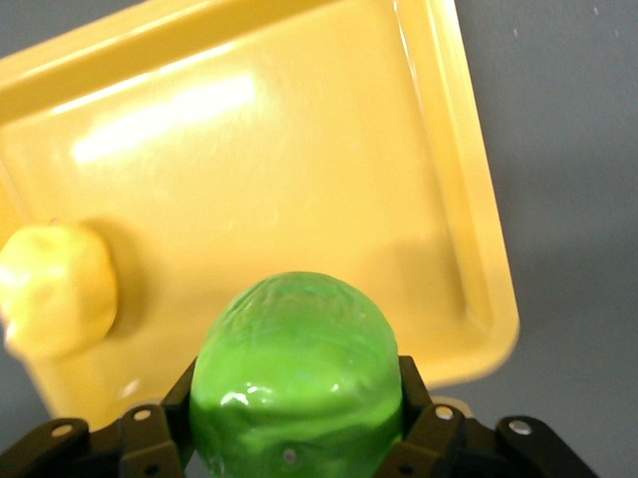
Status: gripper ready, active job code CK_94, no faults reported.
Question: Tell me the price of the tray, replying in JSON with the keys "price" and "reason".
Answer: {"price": null, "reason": "The photo doesn't show what the tray cost, so I can't tell."}

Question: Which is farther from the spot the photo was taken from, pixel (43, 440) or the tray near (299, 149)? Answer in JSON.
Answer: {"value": "tray near (299, 149)"}

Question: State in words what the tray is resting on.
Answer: The tray is resting on a grey surface.

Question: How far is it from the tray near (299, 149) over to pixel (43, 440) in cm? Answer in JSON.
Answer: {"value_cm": 18.3}

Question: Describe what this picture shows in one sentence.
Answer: A black gripper holds a shiny green rounded object in front of a yellow tray, which has a lumpy yellow object at its left side and lies on a grey surface.

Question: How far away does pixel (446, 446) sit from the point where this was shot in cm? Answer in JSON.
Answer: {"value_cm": 9.4}

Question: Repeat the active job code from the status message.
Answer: The active job code is CK_94.

